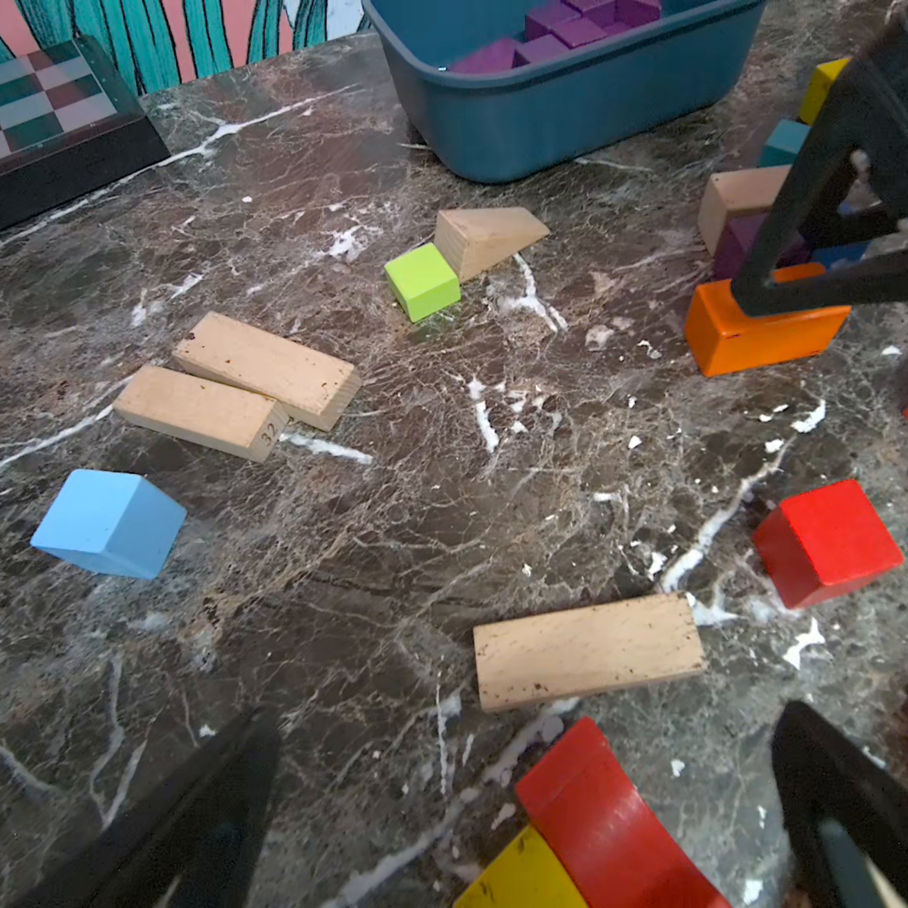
Operator: A mislabeled point sits on the light blue block at pixel (108, 527) although it was supposed to mark the orange bar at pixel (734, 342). Is the mistake an offset to the left or right? Answer in JSON.
Robot: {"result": "left"}
Operator: Suppose the picture is mirrored top-to-bottom. Is the light blue block at pixel (108, 527) then to the right or left of the orange bar? Answer in JSON.
Robot: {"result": "left"}
